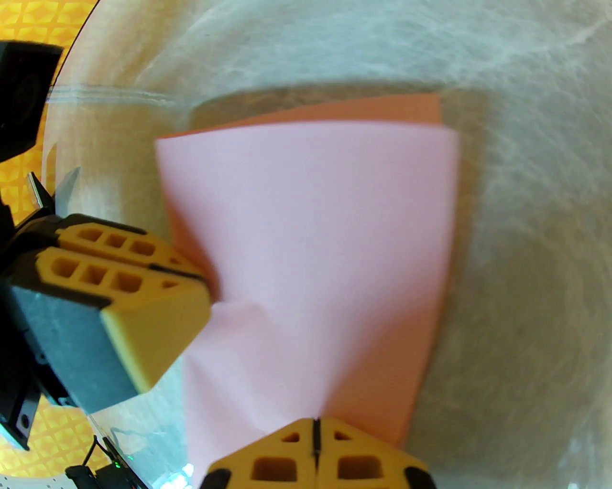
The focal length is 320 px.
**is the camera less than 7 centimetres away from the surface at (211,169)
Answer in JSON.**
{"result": false}

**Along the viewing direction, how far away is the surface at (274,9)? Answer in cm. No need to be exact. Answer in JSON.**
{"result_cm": 8}

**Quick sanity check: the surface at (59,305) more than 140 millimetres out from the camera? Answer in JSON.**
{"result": false}

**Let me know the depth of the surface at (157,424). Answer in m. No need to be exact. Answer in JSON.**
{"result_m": 0.20}

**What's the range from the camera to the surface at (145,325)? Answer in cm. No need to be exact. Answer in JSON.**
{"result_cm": 8}

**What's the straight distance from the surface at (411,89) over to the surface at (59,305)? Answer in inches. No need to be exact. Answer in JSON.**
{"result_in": 4}

